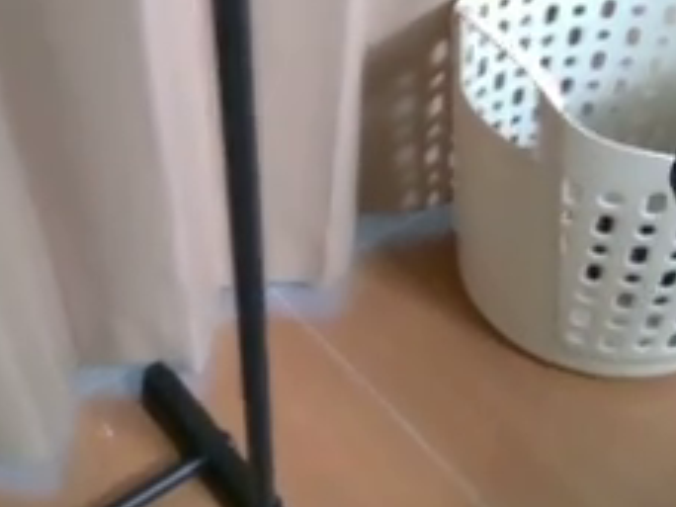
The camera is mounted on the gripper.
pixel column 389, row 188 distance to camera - 115.3 centimeters
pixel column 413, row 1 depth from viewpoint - 96.9 centimeters
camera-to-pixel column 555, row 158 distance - 82.2 centimeters
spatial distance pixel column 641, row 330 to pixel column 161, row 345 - 46.8 centimeters
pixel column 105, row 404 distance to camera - 101.4 centimeters
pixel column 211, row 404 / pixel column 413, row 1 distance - 45.8 centimeters
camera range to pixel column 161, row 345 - 98.5 centimeters
